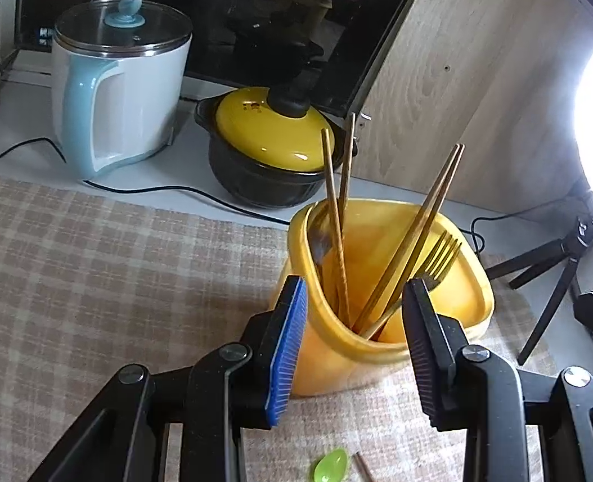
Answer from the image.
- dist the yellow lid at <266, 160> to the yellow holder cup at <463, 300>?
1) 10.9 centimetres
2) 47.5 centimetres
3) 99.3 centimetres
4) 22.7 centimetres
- 4
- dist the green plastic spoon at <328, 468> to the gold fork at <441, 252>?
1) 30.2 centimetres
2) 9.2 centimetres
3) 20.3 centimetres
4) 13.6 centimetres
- 3
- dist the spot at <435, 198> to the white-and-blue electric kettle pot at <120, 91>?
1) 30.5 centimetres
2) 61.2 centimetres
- 1
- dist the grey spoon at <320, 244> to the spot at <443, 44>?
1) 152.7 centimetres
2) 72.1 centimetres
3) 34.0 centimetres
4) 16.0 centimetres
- 3
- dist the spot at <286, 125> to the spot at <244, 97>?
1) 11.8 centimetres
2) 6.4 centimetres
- 2
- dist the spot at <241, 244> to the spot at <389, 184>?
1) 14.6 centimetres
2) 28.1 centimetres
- 2
